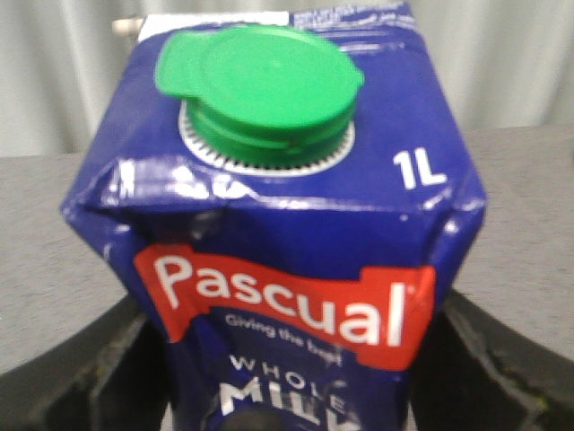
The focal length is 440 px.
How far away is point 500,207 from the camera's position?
45.5 cm

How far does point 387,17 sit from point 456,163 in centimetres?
4.4

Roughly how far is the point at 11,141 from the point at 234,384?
57.2 centimetres

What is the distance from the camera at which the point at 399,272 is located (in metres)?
0.065

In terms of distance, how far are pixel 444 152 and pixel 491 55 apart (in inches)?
23.47

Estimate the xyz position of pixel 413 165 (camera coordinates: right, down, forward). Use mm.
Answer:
(19, -4, 65)

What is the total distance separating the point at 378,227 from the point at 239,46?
0.036m

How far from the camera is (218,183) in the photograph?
2.48 inches

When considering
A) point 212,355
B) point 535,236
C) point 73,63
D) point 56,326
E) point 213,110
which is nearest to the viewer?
point 213,110

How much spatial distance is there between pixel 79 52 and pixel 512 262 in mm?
494

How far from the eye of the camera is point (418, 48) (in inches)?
3.39

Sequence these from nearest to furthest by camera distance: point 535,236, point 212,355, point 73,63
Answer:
1. point 212,355
2. point 535,236
3. point 73,63

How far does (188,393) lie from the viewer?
94 mm

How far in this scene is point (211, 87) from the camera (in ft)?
0.210

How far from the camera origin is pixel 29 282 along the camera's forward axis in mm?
367

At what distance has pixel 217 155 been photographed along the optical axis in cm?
6.6

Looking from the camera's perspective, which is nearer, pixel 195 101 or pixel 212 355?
pixel 195 101

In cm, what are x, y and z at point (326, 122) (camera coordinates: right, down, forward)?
(0.5, -1.0, 6.1)

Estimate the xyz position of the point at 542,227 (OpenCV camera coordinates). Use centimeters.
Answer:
(24.4, 3.1, 42.5)

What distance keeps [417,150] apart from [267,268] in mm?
29

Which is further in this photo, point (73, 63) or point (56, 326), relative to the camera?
point (73, 63)

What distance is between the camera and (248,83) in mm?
65
